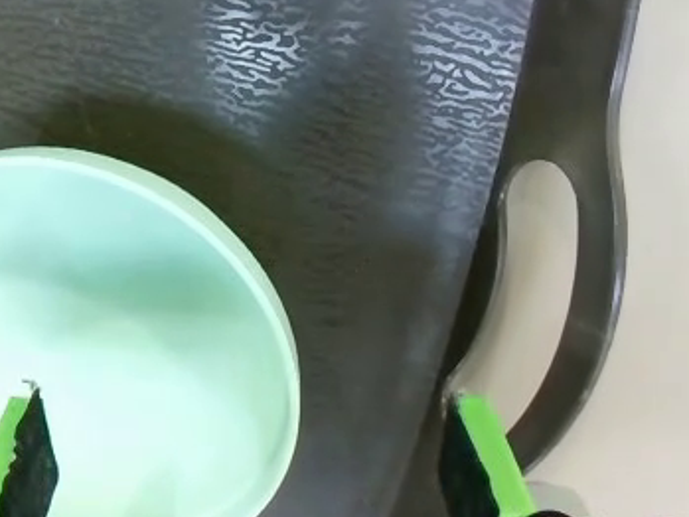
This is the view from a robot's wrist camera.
quick check: the mint green bowl at 74,354 or point 76,170 closer to cam?
point 76,170
In terms of depth, which comes first from the camera: point 224,488 or point 255,287?
point 255,287
Please tell me whether point 285,360 or point 105,291 is farther from the camera.
point 105,291
Could you work out the distance between the mint green bowl at 74,354 and point 135,150 in cm? A rough figure will do.
~6 centimetres
how far is point 224,488 from point 255,287 in real life
(Unit: cm) A rough figure will do.
~6 centimetres
What's the range from the camera to point 135,150 in cm? A rough figure will do.
~18 centimetres
How far into the scene is point 358,72, counting from the camera in cm? A rough figure will do.
~18 centimetres
Tell me the distance between point 285,360 and point 76,170. (Unit: cm) A rough figure will do.
~6 centimetres
